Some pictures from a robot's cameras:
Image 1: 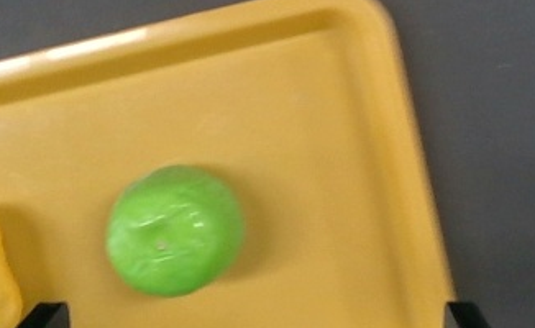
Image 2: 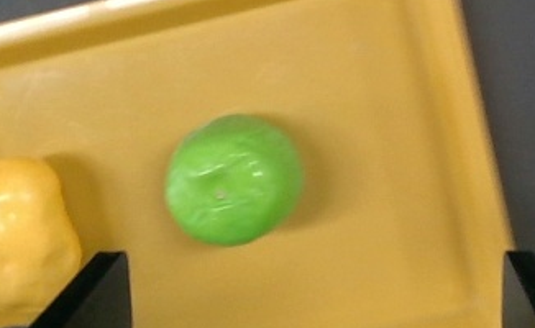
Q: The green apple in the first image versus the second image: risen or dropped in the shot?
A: dropped
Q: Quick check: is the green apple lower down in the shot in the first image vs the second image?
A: yes
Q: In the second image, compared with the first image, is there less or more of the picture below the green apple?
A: more
